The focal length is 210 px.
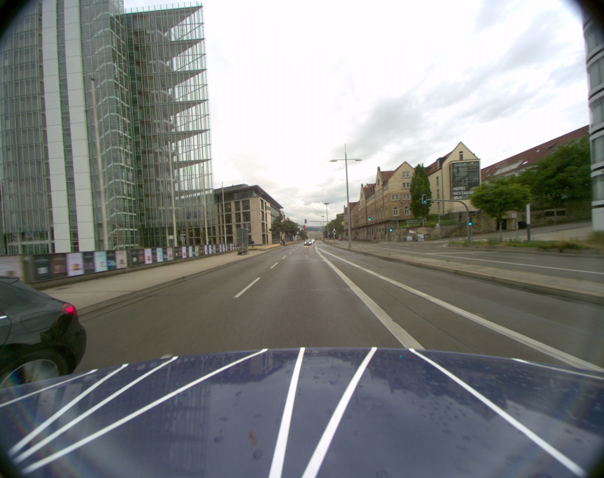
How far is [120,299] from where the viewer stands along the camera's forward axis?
599 cm

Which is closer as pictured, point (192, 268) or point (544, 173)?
point (192, 268)

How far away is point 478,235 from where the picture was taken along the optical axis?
3984 centimetres

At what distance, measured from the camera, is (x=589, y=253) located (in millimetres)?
13191

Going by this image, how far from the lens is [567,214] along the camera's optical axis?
40749mm

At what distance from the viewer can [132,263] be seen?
10.8 metres

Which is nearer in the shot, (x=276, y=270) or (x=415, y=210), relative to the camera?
(x=276, y=270)

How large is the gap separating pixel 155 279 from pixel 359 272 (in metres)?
8.94

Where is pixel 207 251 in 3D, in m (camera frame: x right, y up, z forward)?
(-9.04, -0.98, 19.96)

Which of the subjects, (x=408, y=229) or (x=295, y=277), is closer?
(x=295, y=277)

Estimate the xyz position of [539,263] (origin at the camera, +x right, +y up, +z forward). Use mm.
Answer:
(12383, -1175, 11100)

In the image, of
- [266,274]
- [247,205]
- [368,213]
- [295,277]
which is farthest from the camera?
[368,213]

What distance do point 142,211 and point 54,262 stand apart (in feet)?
189

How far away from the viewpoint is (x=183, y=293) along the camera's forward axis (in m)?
7.19

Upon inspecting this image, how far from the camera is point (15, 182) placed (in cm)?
4844

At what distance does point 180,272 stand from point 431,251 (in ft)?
75.2

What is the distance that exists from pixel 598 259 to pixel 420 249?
524 inches

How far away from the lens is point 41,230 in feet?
161

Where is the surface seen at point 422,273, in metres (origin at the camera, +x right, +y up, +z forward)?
(5.15, -1.39, 9.18)

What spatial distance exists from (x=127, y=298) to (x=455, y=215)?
5395 centimetres

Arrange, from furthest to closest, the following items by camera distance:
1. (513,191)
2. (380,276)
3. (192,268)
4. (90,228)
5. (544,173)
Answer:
1. (90,228)
2. (544,173)
3. (513,191)
4. (192,268)
5. (380,276)

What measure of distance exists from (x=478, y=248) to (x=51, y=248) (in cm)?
7981

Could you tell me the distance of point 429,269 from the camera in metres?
9.88
